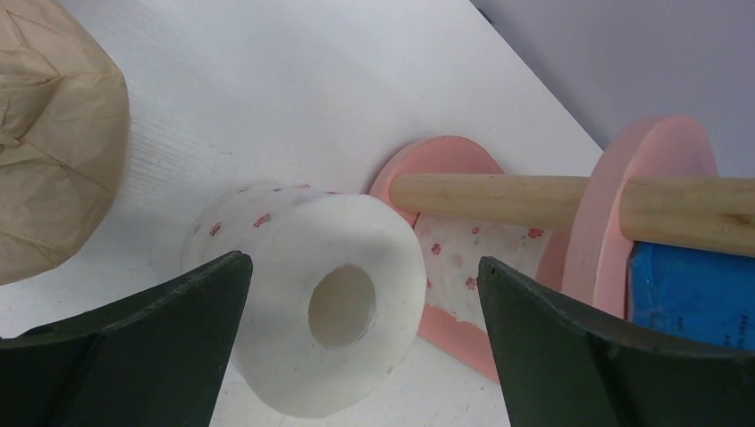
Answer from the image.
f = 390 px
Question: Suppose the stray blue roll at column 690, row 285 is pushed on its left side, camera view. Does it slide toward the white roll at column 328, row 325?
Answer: no

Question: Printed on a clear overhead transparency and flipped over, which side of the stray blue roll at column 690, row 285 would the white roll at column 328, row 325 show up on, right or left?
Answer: right

